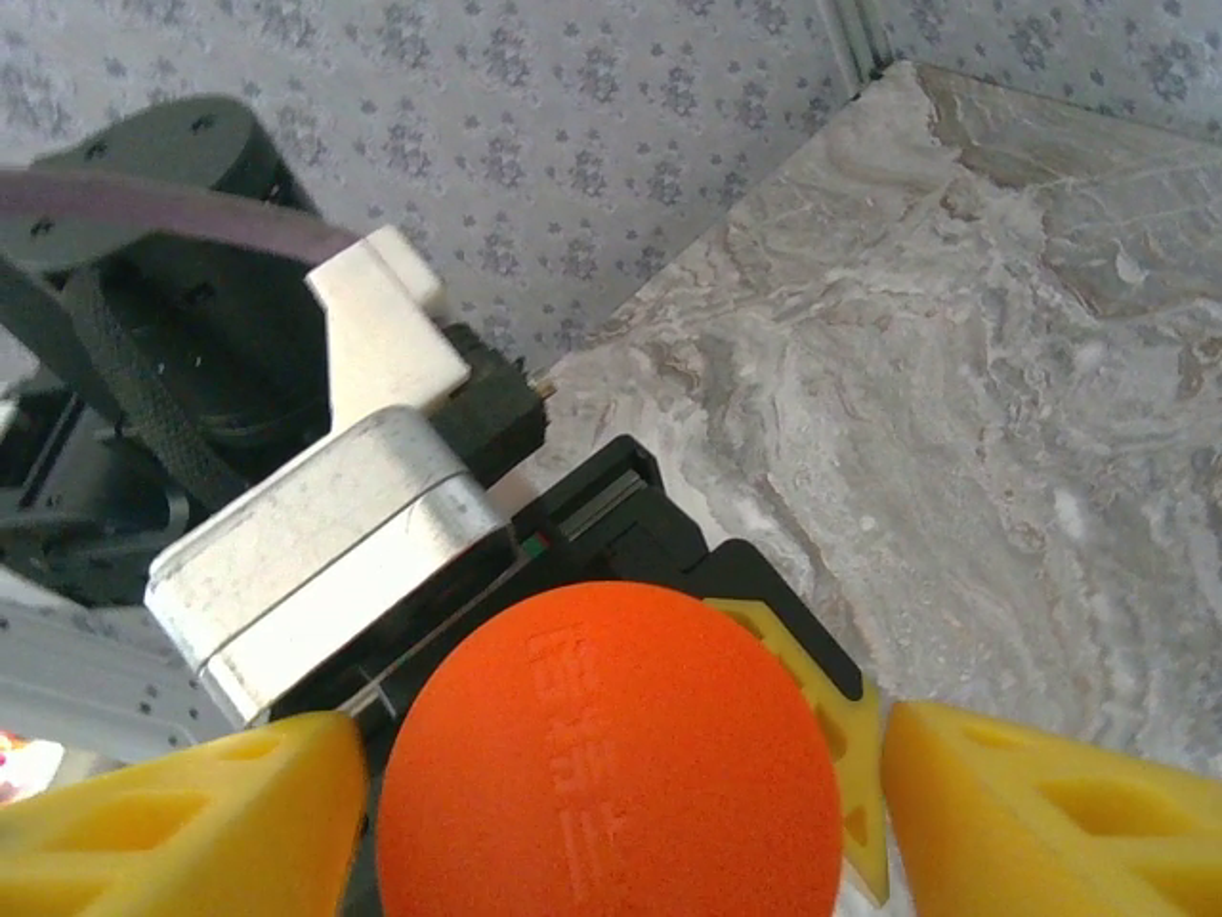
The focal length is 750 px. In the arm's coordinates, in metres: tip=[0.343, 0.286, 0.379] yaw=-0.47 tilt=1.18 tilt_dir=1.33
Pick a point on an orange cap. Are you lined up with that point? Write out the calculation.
Orange cap: at (608, 753)
Going straight down, the gripper lands at: (622, 741)
Offset right in the image ≈ 0.007 m
Offset up in the image ≈ -0.007 m
Image right, in the arm's axes = (cos(yaw), sin(yaw)) = (cos(-0.47), sin(-0.47)) = (0.892, -0.453)
Image up, in the arm's axes = (-sin(yaw), cos(yaw)) = (0.453, 0.892)
Move = offset right · image right + offset up · image up = 0.007 · (0.892, -0.453) + (-0.007) · (0.453, 0.892) = (0.003, -0.009) m
Goal = tip + move = (0.343, 0.286) + (0.003, -0.009) = (0.346, 0.277) m
Length of the move = √(0.003² + (-0.009)²) = 0.009 m
Lined up (within 0.02 m)? 0.009 < 0.02, so yes
